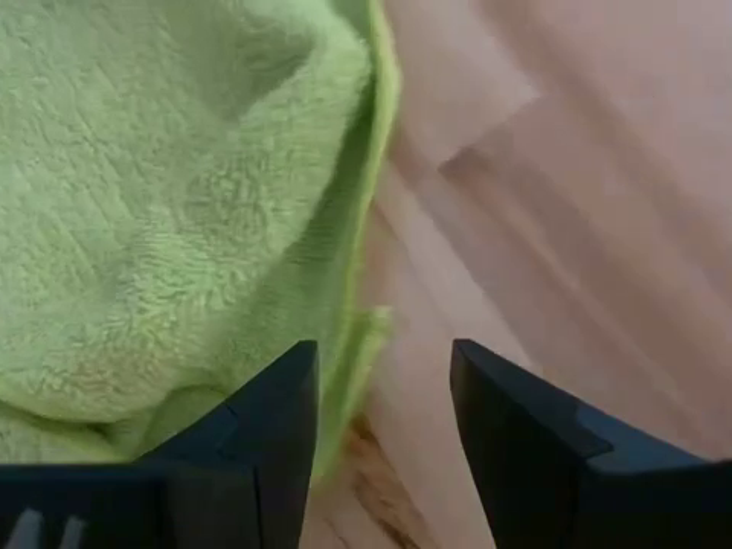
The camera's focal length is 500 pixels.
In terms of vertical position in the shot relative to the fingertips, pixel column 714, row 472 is further down.
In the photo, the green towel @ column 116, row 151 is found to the left of the gripper.
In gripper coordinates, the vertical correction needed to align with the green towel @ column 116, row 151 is 3.7 cm up.
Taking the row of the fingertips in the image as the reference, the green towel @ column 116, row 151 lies above it.
